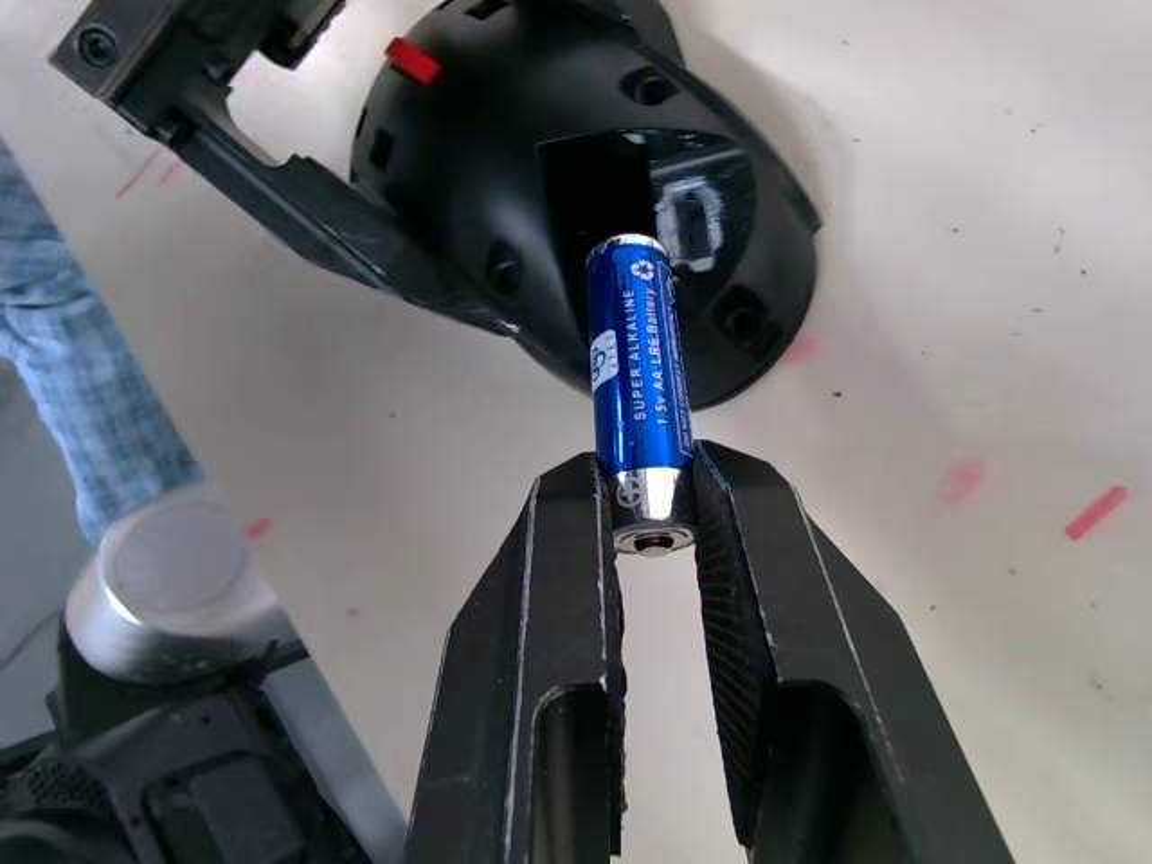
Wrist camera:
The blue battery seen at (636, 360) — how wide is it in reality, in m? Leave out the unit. 0.014
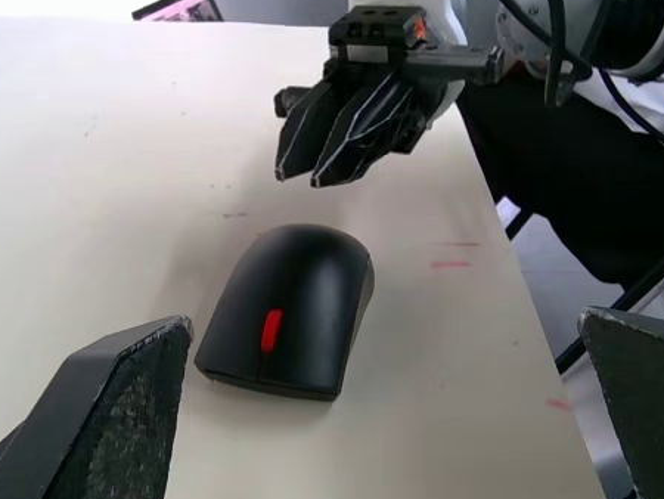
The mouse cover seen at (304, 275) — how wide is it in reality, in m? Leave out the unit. 0.059
